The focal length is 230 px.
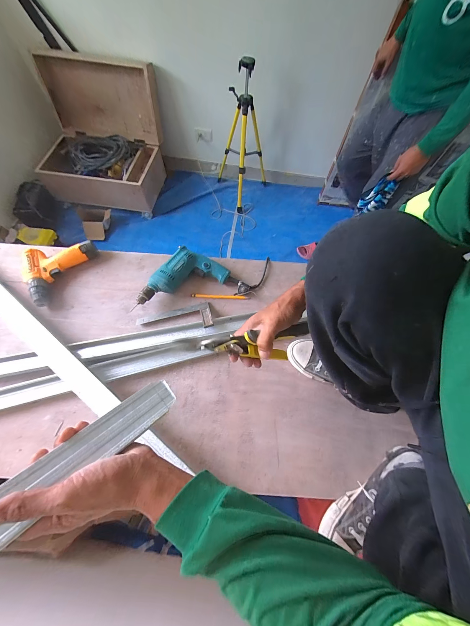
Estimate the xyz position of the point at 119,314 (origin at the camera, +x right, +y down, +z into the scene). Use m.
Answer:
(-0.321, 0.003, 0.652)

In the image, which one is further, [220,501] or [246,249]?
[246,249]

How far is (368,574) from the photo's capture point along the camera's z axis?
0.24 m

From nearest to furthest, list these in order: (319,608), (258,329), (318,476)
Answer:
(319,608) < (258,329) < (318,476)

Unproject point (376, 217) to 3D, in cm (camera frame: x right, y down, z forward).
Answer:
(14.4, -9.7, 23.1)

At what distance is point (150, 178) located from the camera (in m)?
1.56

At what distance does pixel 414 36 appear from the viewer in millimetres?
657

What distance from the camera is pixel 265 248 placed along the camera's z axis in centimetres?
156.9

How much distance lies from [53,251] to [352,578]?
37.02 inches

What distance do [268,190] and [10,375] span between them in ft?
5.86

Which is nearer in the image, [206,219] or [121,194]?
[121,194]

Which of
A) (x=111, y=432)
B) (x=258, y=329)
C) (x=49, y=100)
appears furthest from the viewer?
(x=49, y=100)

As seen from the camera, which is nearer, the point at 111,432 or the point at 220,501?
the point at 220,501

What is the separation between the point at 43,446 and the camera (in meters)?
0.51

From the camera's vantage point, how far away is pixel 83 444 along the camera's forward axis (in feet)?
0.93

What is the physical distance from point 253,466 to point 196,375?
0.24 m

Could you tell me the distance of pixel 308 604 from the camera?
0.21 metres

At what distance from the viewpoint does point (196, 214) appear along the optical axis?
1676mm

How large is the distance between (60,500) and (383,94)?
1.67 metres

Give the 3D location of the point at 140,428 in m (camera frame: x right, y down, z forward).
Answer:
(-0.125, 0.153, 0.313)

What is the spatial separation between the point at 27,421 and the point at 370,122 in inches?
62.12

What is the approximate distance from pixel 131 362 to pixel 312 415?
1.534 ft

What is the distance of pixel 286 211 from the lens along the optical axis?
1688mm
